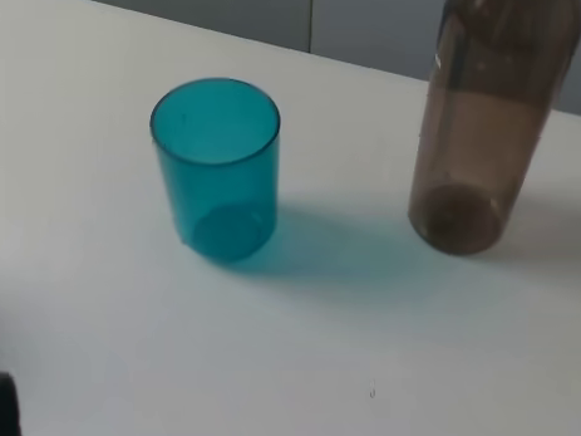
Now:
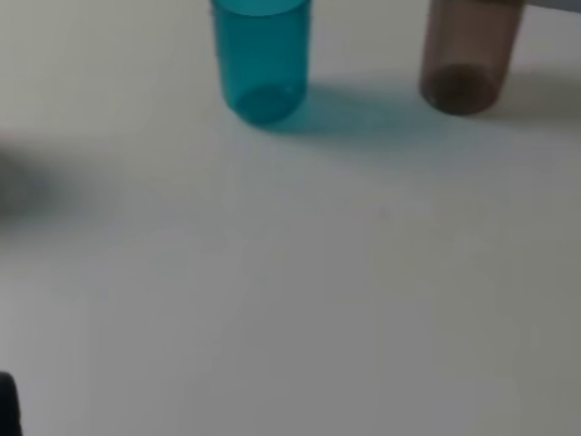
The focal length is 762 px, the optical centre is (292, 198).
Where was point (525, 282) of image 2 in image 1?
out of view
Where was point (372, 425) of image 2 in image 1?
out of view
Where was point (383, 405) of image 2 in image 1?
out of view
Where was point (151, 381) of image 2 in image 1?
out of view
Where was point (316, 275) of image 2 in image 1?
out of view
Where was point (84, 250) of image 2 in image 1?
out of view
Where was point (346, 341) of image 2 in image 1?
out of view
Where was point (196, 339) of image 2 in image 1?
out of view
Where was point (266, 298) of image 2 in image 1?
out of view
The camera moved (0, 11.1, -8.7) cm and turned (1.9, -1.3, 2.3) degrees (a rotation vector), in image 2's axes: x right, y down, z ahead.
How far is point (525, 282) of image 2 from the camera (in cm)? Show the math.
Same point in image 1: out of view, so can't triangulate
Depth ≈ 37.3 cm
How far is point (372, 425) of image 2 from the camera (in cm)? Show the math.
Same point in image 1: out of view, so can't triangulate
Depth ≈ 32.5 cm
